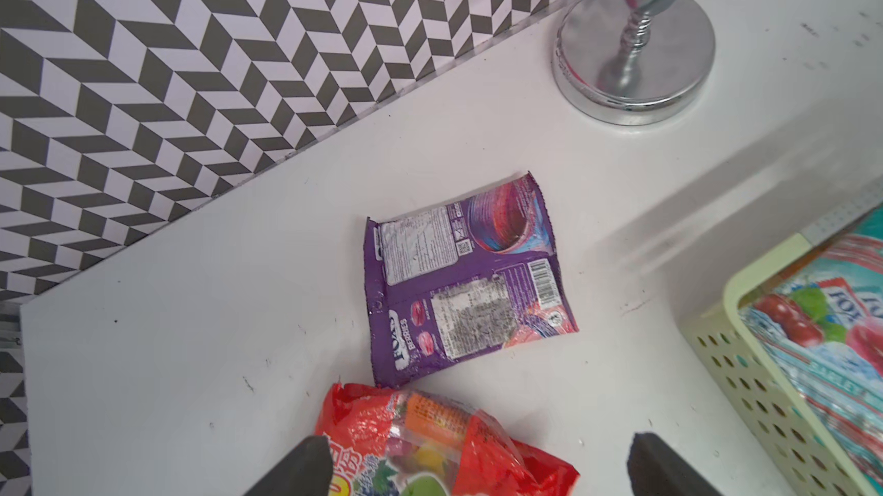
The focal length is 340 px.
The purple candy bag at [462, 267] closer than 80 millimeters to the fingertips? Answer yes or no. no
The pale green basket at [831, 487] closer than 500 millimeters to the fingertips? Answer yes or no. yes
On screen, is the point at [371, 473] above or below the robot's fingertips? below
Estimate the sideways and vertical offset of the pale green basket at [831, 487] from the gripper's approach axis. right by 202 millimeters and down by 106 millimeters
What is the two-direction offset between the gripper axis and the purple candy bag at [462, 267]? right by 2 millimeters and down by 55 millimeters
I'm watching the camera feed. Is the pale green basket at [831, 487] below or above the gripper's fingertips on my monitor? below
